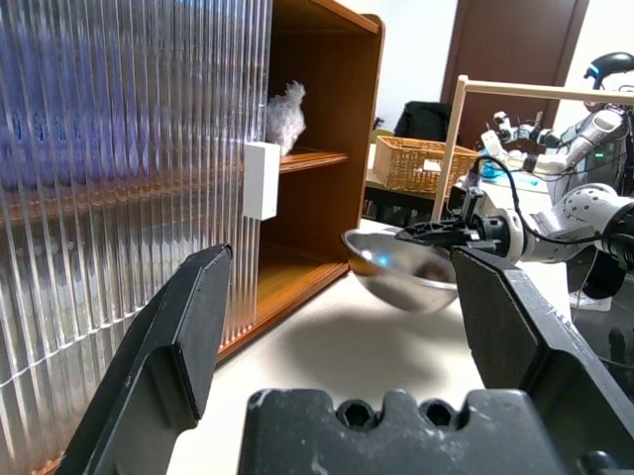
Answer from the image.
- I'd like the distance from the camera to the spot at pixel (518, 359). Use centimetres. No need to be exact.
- about 8 centimetres
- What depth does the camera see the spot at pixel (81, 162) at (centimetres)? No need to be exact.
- about 19 centimetres
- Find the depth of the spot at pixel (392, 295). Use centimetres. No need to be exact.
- about 37 centimetres
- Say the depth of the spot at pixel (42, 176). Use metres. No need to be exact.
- about 0.18 metres
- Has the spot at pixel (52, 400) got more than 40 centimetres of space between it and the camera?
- no
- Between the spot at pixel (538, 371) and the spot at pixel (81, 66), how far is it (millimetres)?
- about 214 millimetres
